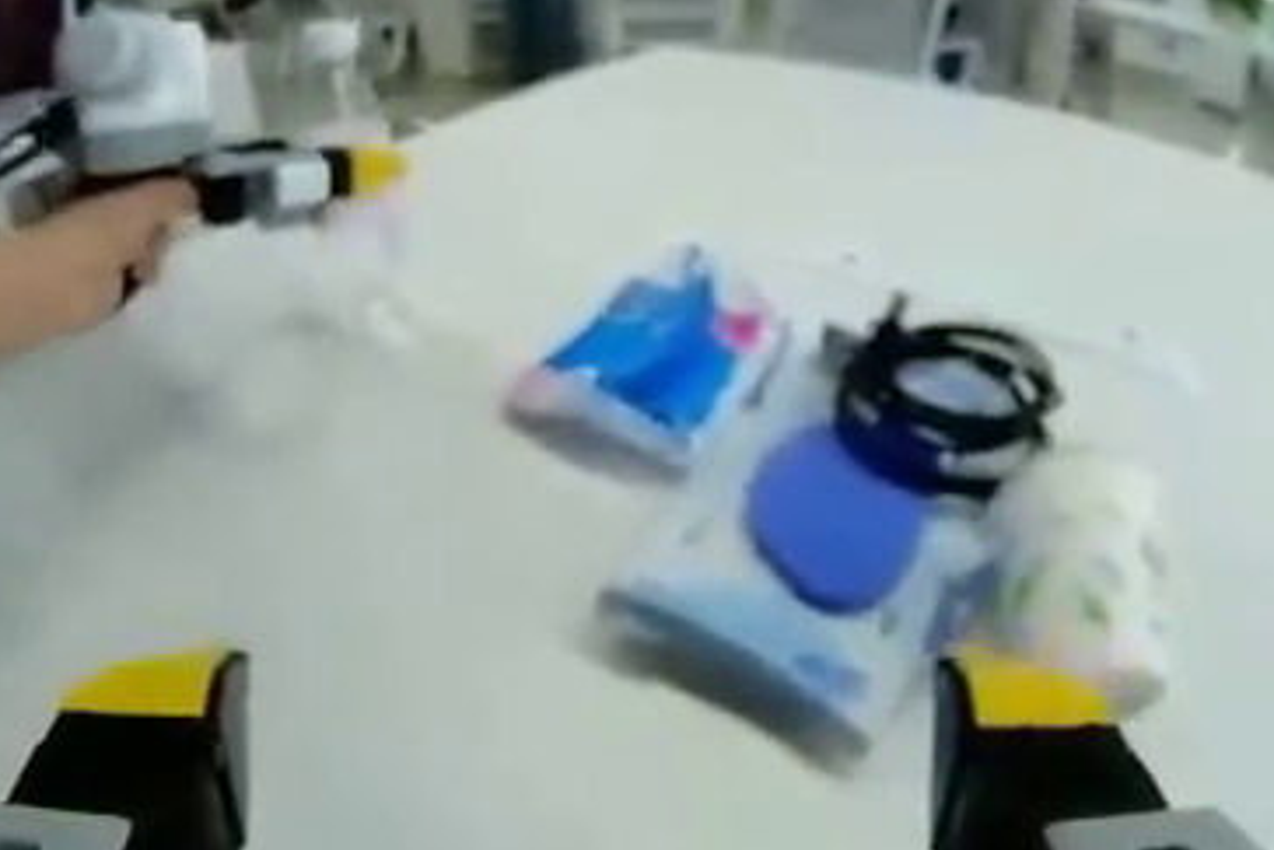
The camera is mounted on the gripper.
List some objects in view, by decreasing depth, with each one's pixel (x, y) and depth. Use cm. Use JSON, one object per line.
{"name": "clear plastic bottle", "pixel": [327, 96], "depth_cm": 37.2}
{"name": "light blue plastic packet", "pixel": [652, 372], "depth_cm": 35.0}
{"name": "black coiled cable", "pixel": [918, 445], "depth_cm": 28.9}
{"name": "blue round object", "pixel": [831, 529], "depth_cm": 26.7}
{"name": "white patterned paper roll", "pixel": [1079, 533], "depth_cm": 18.9}

